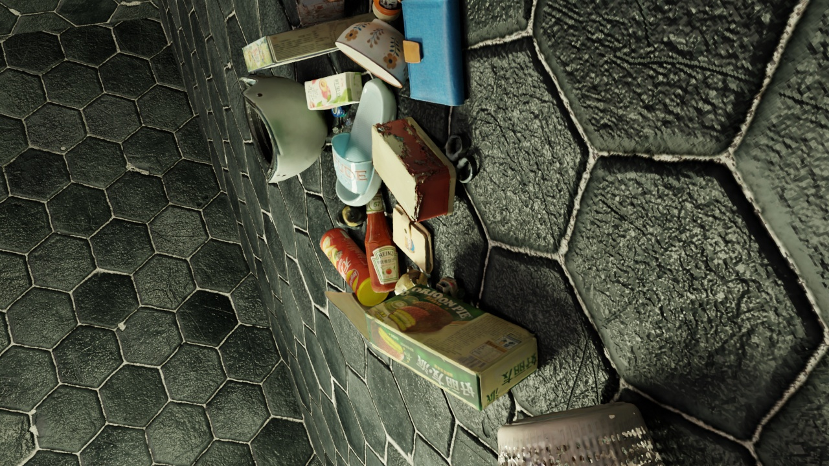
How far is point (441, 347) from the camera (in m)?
0.804
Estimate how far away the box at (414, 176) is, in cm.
87.0
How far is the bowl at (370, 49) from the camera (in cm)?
85.3
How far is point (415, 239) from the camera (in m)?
1.002
